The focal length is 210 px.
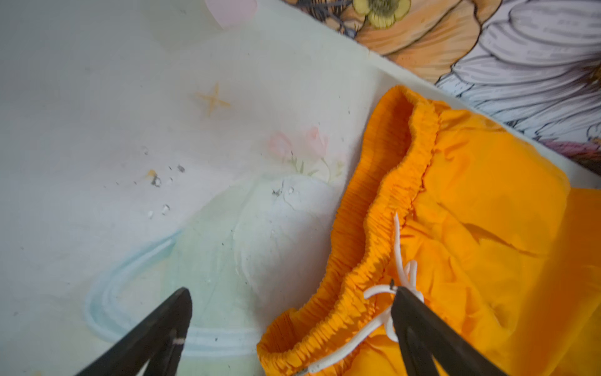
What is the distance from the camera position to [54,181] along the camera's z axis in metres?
0.145

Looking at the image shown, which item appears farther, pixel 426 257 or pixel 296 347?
pixel 426 257

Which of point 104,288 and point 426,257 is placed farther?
point 426,257

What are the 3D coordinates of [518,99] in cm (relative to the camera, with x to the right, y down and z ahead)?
(31.1, -10.5, 29.1)

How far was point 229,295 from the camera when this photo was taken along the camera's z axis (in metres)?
0.171

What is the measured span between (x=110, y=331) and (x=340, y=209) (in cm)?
19.5

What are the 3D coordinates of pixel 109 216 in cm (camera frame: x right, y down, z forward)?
(-13.2, 2.4, 15.3)

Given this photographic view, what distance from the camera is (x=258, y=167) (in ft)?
0.627

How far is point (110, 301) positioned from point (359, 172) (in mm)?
224

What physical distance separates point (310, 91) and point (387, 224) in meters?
0.143

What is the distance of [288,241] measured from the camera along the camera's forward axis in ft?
0.630

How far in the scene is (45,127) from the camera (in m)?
0.147

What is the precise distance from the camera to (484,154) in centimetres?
23.8

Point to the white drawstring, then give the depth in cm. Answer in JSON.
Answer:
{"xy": [399, 251], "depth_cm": 18.6}

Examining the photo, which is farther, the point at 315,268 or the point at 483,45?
the point at 483,45

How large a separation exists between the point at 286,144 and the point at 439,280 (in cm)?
19.8

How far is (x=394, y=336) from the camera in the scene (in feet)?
0.465

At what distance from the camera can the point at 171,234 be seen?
0.163m
